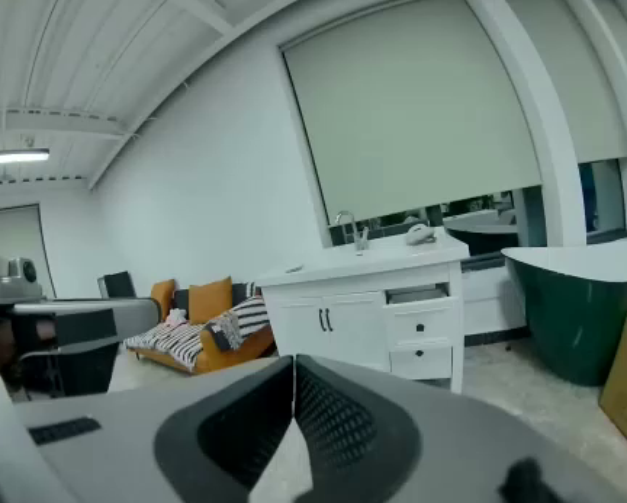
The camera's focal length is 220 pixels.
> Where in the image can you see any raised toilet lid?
I don't see any raised toilet lid in this image.
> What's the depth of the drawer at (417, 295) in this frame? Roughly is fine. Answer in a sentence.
The camera is separated from the drawer at (417, 295) by 3 feet.
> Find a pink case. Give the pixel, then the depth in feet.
This image doesn't seem to have a pink case in it.
